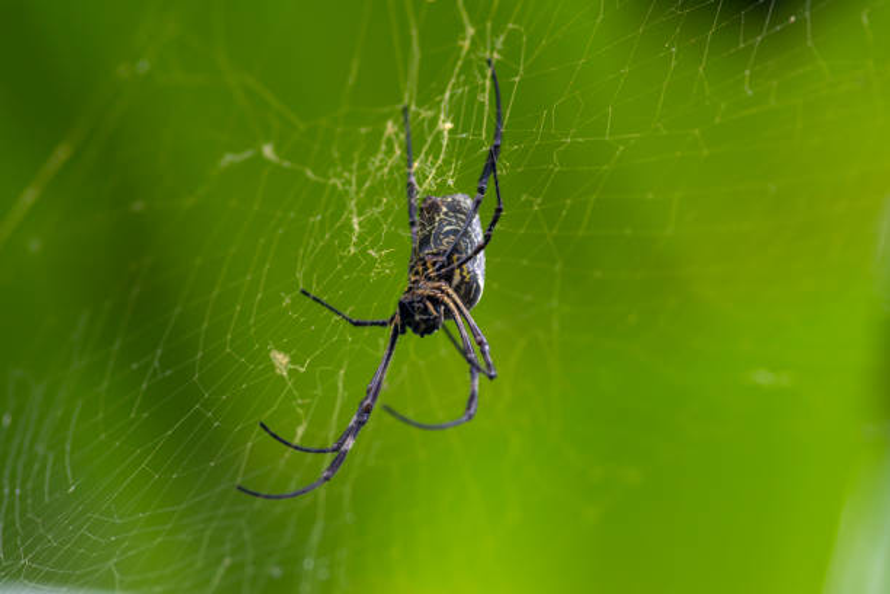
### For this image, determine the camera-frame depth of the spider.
approximately 19.2cm

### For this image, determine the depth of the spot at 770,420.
approximately 19.7cm

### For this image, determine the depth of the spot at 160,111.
approximately 12.3cm

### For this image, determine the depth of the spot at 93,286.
approximately 12.4cm

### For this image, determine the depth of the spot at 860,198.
approximately 18.8cm

